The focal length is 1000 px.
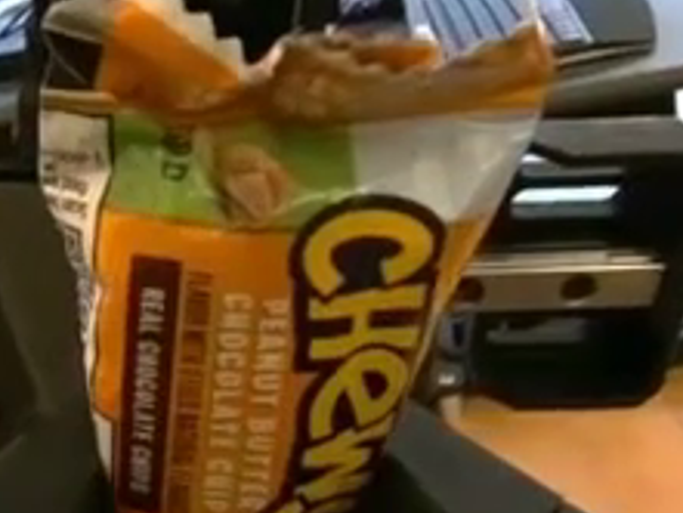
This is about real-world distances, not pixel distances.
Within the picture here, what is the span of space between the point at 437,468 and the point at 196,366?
0.076 feet

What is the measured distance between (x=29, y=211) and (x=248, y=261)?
0.362ft

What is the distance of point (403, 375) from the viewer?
80 millimetres

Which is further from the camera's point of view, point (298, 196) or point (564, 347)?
point (564, 347)

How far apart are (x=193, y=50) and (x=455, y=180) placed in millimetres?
20

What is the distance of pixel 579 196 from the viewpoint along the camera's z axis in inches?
7.45

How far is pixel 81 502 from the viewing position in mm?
76

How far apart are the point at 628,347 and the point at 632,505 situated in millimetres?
340

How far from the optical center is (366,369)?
0.078 metres

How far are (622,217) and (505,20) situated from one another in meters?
0.831

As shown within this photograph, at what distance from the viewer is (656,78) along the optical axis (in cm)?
85.3

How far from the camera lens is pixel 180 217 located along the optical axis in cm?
7.0

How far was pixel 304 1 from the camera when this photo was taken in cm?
17.6

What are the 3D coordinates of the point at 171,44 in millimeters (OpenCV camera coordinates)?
(-12, -15, 68)

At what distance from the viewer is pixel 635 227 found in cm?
19.3

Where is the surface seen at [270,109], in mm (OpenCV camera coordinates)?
(-5, -10, 69)

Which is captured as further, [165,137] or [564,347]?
[564,347]

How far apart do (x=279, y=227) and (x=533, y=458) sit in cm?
51.2

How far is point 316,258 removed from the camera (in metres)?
0.072

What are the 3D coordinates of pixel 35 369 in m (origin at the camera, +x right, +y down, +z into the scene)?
(-0.055, 0.020, 0.174)
